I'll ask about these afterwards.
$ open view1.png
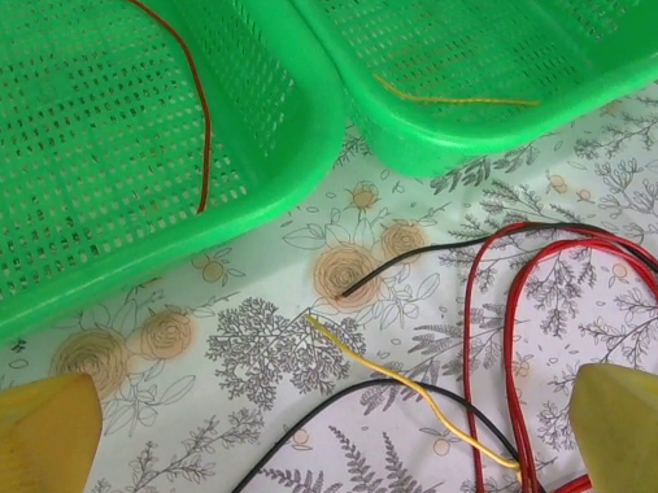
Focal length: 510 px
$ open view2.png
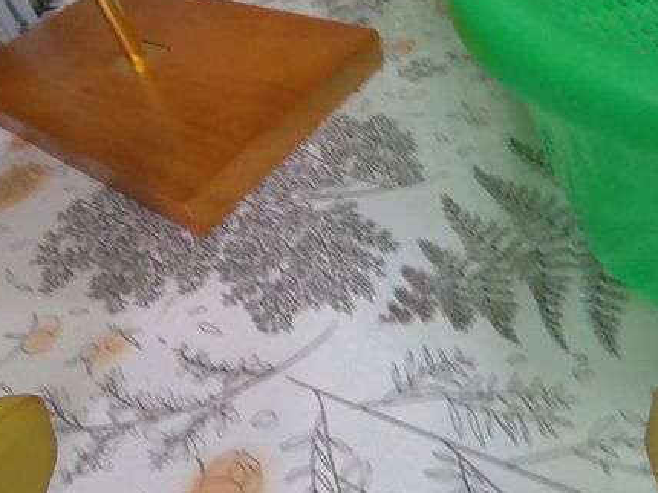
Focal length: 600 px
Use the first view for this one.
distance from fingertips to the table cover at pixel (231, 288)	20.3 cm.
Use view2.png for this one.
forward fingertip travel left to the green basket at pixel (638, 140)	1.2 cm.
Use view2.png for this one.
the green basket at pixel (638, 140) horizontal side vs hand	Right.
